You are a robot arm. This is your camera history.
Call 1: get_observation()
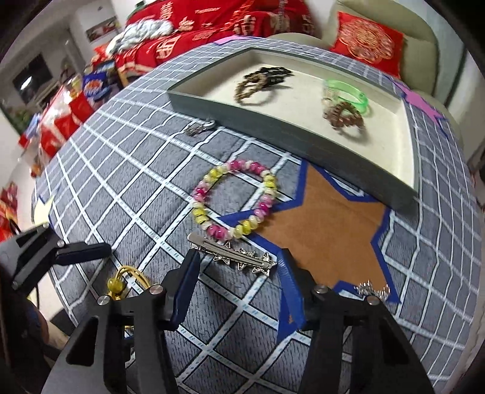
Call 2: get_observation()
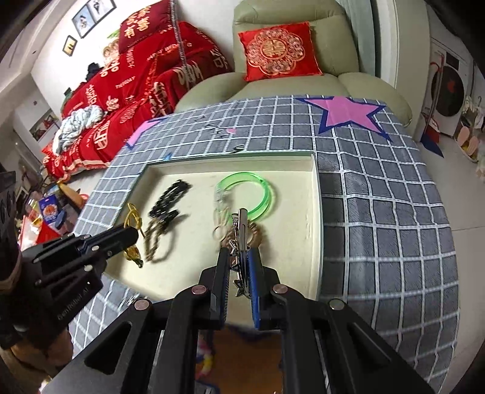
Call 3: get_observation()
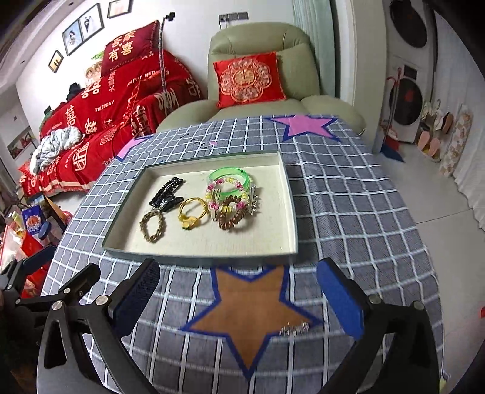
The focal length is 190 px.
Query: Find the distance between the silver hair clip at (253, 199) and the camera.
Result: About 29.4 cm.
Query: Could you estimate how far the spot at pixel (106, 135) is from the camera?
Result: About 107.0 cm.
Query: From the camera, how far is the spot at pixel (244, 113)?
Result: About 87.1 cm.
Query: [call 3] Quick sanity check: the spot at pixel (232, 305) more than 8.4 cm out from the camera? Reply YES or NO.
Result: YES.
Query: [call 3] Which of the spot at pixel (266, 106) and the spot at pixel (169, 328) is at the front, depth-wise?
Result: The spot at pixel (169, 328).
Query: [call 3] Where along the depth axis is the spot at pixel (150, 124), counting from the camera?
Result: About 93.3 cm.
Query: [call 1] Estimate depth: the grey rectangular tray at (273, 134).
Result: About 16.1 cm.
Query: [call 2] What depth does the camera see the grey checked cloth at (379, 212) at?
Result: About 19.3 cm.
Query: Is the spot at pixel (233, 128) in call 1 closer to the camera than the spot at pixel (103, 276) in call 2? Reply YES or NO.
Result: YES.
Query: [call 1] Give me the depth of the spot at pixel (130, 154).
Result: About 19.5 cm.
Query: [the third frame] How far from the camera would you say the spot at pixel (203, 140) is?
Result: About 48.4 cm.
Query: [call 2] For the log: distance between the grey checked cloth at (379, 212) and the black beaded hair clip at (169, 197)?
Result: About 30.8 cm.
